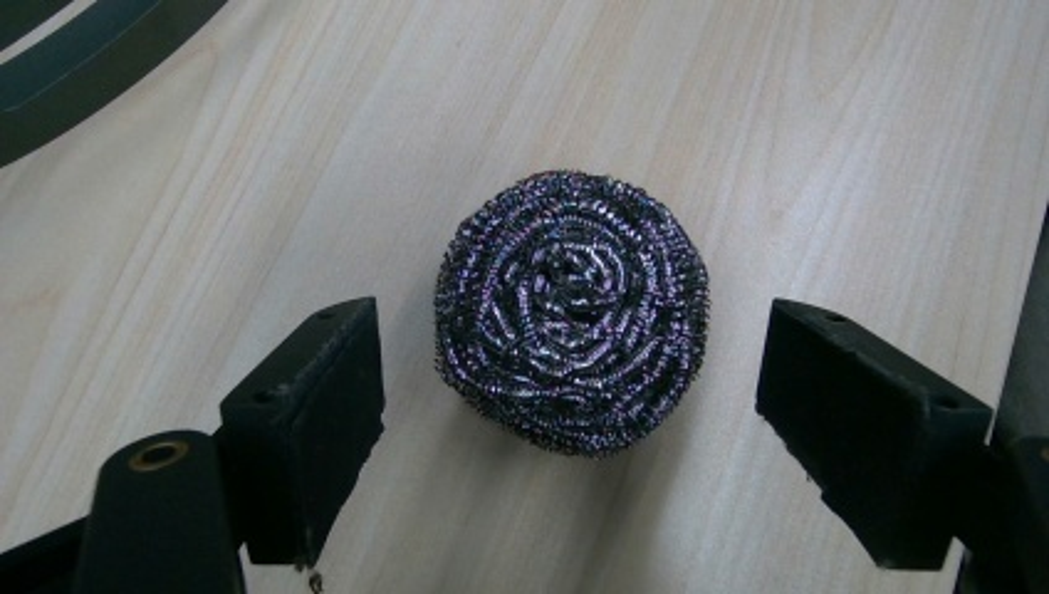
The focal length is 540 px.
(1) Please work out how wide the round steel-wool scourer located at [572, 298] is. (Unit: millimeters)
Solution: Probably around 54 millimeters.
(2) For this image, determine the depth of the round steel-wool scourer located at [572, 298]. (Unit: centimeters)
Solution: Depth: 10.2 centimeters.
